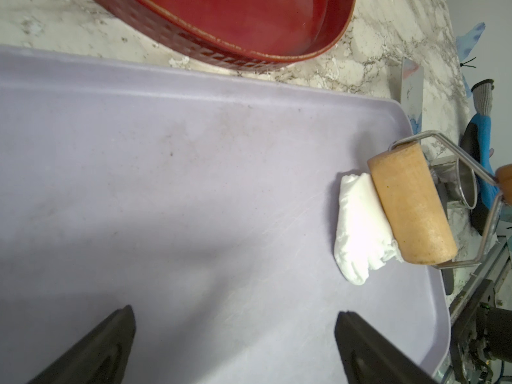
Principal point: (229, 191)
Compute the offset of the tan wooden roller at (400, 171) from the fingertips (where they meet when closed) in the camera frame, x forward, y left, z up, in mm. 71, -127, 69
